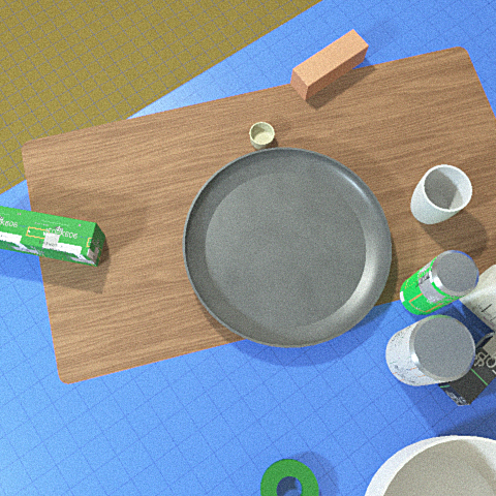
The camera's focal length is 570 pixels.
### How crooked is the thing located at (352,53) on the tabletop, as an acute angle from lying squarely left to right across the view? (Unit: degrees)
37

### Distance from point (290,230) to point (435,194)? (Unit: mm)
210

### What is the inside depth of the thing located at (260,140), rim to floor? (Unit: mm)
15

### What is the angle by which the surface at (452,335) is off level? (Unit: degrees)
0

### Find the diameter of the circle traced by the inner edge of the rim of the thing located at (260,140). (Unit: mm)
33

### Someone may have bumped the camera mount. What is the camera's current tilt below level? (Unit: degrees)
74

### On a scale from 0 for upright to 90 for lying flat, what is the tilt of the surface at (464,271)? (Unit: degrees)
90

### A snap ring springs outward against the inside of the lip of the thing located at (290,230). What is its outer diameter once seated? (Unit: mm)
270

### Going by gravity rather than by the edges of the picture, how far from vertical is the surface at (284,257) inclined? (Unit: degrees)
90

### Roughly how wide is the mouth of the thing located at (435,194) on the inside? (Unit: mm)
59

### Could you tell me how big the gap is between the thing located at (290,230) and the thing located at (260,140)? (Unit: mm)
12

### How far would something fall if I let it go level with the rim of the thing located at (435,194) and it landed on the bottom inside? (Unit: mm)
64

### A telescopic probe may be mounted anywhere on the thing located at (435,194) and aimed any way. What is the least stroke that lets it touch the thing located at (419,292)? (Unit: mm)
70

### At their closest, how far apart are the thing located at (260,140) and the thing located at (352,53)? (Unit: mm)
73

